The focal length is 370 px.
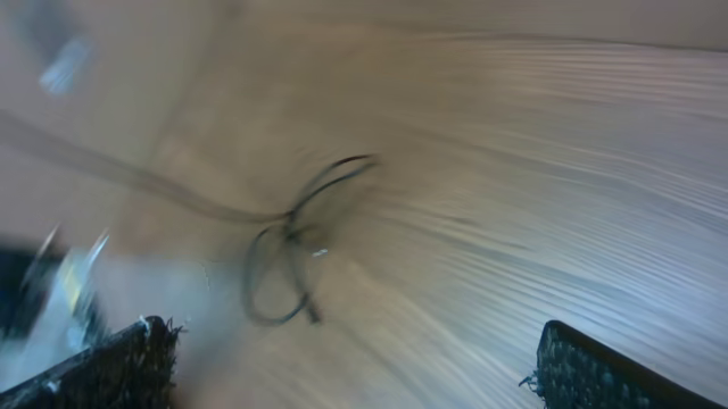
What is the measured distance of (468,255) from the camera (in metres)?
0.431

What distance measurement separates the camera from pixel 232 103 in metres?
0.846

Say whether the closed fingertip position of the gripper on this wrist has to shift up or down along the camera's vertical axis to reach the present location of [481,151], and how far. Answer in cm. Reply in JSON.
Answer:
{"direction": "up", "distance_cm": 9.9}

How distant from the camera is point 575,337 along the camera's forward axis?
81mm

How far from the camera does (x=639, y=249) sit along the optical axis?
343mm

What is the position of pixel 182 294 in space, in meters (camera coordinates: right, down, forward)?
(-0.343, 0.178, 0.706)

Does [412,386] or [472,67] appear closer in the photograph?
[412,386]

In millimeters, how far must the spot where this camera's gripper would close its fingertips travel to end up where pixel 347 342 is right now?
412

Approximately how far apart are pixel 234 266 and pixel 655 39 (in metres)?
0.659

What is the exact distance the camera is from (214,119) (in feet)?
2.842

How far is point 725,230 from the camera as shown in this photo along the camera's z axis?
315 millimetres

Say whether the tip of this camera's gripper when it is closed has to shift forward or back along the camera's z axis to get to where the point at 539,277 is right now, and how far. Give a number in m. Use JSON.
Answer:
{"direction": "forward", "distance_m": 0.286}

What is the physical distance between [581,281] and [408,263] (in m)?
0.190

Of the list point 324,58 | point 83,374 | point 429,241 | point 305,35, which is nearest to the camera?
point 83,374

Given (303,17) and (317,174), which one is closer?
(317,174)

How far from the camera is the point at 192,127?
35.85 inches

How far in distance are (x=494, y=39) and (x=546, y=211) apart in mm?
263

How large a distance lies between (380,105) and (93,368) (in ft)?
1.831

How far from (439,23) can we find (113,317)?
900 millimetres

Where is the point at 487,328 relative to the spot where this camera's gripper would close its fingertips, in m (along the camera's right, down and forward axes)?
(0.135, 0.100, 0.298)

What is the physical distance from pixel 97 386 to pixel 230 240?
645 millimetres

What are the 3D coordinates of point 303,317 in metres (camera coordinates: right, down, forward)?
(-0.083, 0.166, 0.531)

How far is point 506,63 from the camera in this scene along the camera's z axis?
48.7cm

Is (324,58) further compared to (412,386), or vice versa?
(324,58)

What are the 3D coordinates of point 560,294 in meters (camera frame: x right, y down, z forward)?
(0.199, 0.092, 0.367)

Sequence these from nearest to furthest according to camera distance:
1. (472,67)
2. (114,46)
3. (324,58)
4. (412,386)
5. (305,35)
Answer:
(412,386), (472,67), (324,58), (305,35), (114,46)

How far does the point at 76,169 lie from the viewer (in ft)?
2.876
